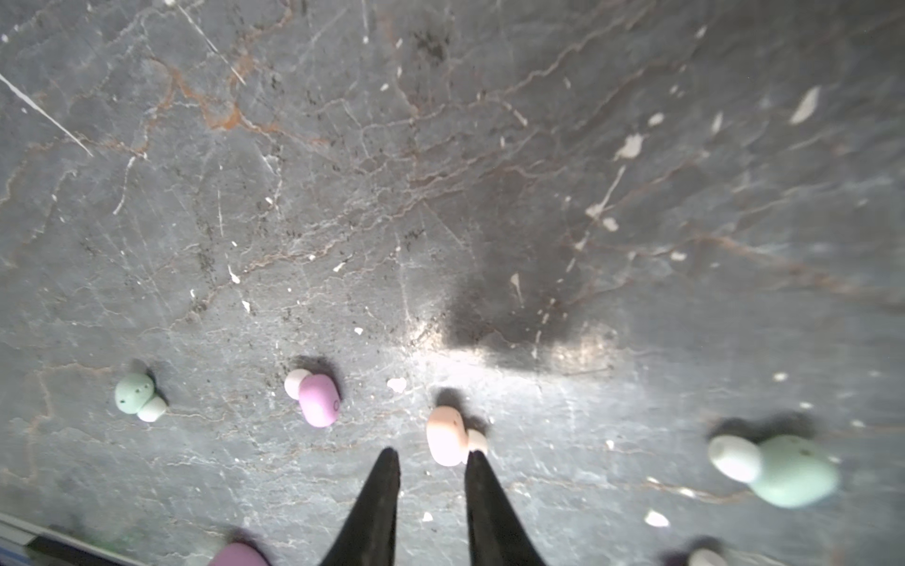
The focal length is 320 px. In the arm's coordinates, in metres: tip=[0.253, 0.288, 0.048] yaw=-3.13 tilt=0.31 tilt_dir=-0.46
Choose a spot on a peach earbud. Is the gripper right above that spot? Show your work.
Peach earbud: pixel (446, 436)
Going straight down, the gripper lands at: (455, 387)
Offset right in the image ≈ -0.001 m
Offset up in the image ≈ -0.014 m
Image right, in the arm's axes = (cos(yaw), sin(yaw)) = (cos(-3.13), sin(-3.13)) = (-1.000, -0.012)
Image up, in the arm's axes = (-sin(yaw), cos(yaw)) = (0.012, -1.000)
Move = offset right · image right + offset up · image up = -0.001 · (-1.000, -0.012) + (-0.014) · (0.012, -1.000) = (0.001, 0.014) m
New position = tip + move = (0.253, 0.288) + (0.001, 0.014) = (0.254, 0.302) m
Distance to move = √(0.001² + 0.014²) = 0.014 m
Lined up (within 0.02 m)? 0.014 < 0.02, so yes
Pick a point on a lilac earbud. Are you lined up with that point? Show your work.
Lilac earbud: pixel (319, 399)
Going straight down, the gripper lands at: (455, 387)
Offset right in the image ≈ -0.055 m
Offset up in the image ≈ -0.006 m
Image right, in the arm's axes = (cos(yaw), sin(yaw)) = (cos(-3.13), sin(-3.13)) = (-1.000, -0.012)
Image up, in the arm's axes = (-sin(yaw), cos(yaw)) = (0.012, -1.000)
Move = offset right · image right + offset up · image up = -0.055 · (-1.000, -0.012) + (-0.006) · (0.012, -1.000) = (0.055, 0.007) m
New position = tip + move = (0.253, 0.288) + (0.055, 0.007) = (0.308, 0.295) m
Distance to move = √(0.055² + 0.007²) = 0.055 m
Lined up (within 0.02 m)? 0.055 ≥ 0.02, so no
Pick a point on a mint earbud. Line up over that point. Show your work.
Mint earbud: pixel (135, 394)
Going straight down, the gripper lands at: (455, 387)
Offset right in the image ≈ -0.170 m
Offset up in the image ≈ -0.027 m
Image right, in the arm's axes = (cos(yaw), sin(yaw)) = (cos(-3.13), sin(-3.13)) = (-1.000, -0.012)
Image up, in the arm's axes = (-sin(yaw), cos(yaw)) = (0.012, -1.000)
Move = offset right · image right + offset up · image up = -0.170 · (-1.000, -0.012) + (-0.027) · (0.012, -1.000) = (0.170, 0.029) m
New position = tip + move = (0.253, 0.288) + (0.170, 0.029) = (0.423, 0.317) m
Distance to move = √(0.170² + 0.029²) = 0.172 m
Lined up already (within 0.02 m)? 0.172 ≥ 0.02, so no
